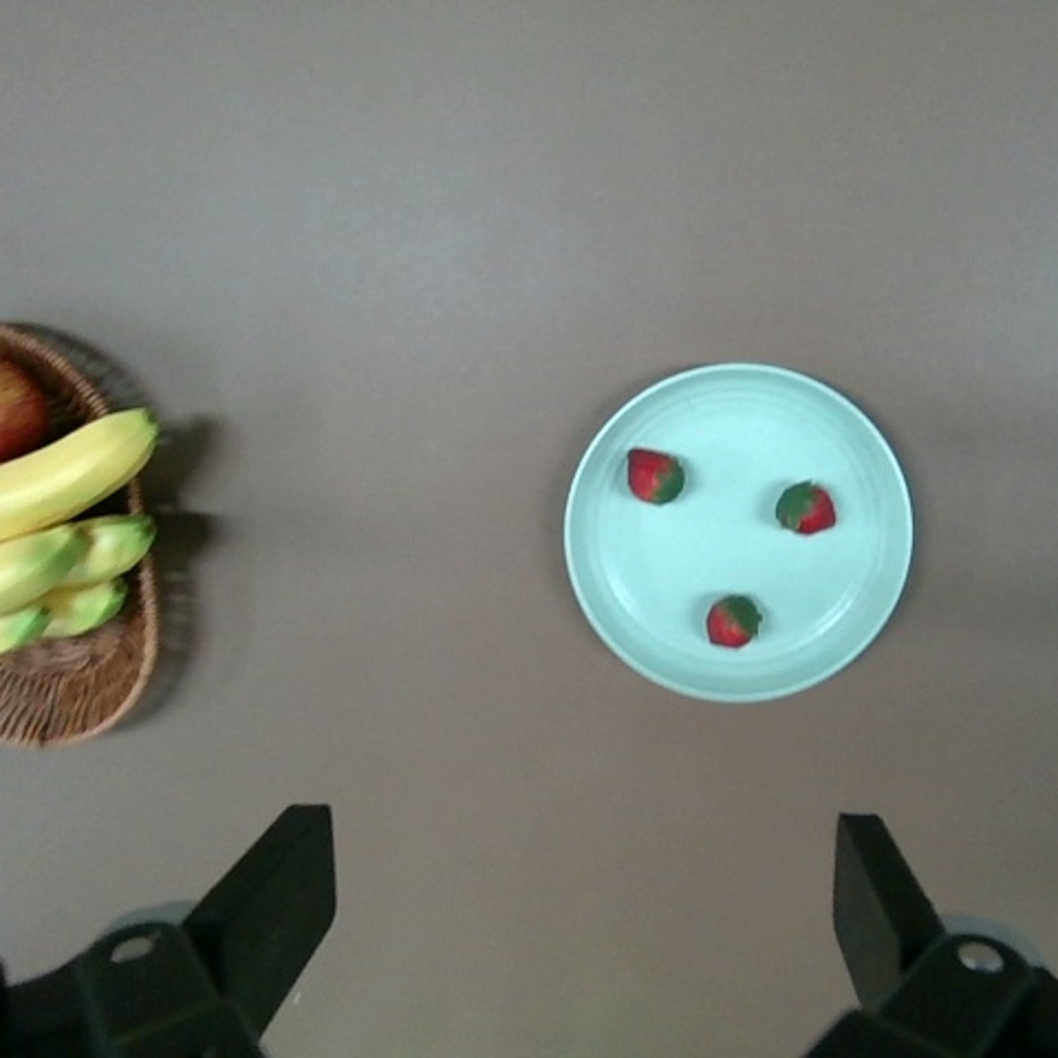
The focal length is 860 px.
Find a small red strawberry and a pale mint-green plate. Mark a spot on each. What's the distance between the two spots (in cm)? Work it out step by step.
Small red strawberry: pixel (805, 512), depth ≈ 49.0 cm
Pale mint-green plate: pixel (752, 428), depth ≈ 50.1 cm
Offset in the image plane ≈ 5.7 cm
Depth offset = 50.1 - 49.0 = 1.1 cm
Total distance = sqrt(offset in the image plane^2 + depth offset^2) = sqrt(5.7^2 + 1.1^2) = 5.8 cm
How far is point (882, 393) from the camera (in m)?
0.493
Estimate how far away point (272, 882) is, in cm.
12.4
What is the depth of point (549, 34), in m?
0.464
